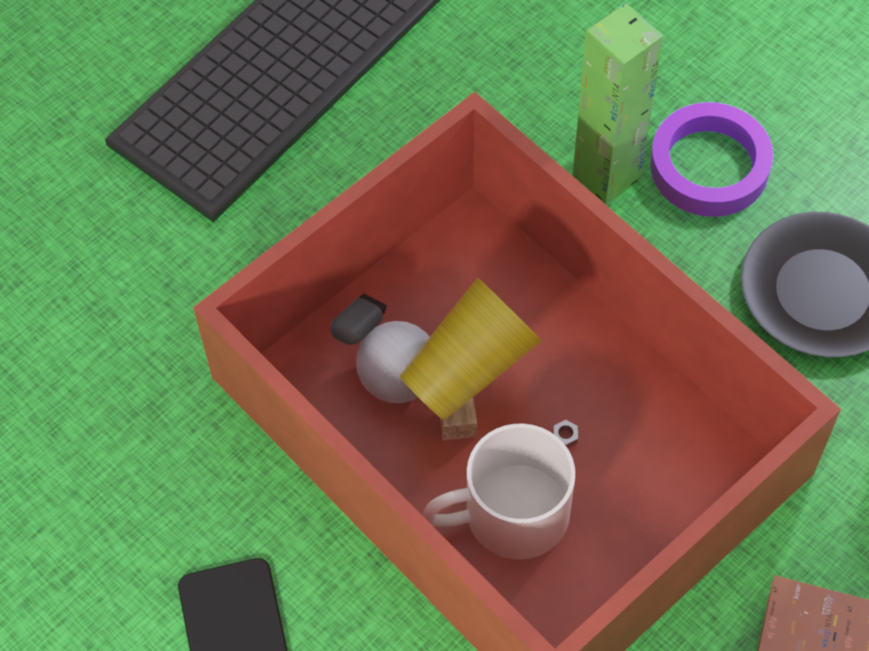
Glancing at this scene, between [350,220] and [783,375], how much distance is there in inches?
14.46

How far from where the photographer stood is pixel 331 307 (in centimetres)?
154.1

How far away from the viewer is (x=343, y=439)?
4.438ft

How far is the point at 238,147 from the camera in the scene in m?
1.605

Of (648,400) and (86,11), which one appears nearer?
(648,400)

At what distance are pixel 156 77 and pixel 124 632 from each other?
531 millimetres

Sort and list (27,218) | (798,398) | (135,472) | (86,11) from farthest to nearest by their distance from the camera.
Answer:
(86,11), (27,218), (135,472), (798,398)

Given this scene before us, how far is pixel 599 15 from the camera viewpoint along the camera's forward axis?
1690 millimetres

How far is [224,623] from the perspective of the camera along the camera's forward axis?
4.600 ft

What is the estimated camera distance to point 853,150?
161.3 cm

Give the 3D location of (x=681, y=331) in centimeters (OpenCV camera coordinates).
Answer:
(19.8, 0.5, 145.8)

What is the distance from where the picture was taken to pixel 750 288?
1.531 meters

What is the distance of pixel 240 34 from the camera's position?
1668 millimetres

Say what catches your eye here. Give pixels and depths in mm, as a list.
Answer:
- plate (811,283): 1544 mm
- nut (569,428): 1477 mm

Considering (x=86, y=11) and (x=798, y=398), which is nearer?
(x=798, y=398)

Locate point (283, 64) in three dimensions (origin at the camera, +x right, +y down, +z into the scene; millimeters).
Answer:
(-137, -237, 1650)

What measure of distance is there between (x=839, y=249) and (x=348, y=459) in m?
0.492

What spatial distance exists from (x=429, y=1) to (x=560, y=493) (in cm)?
50.5
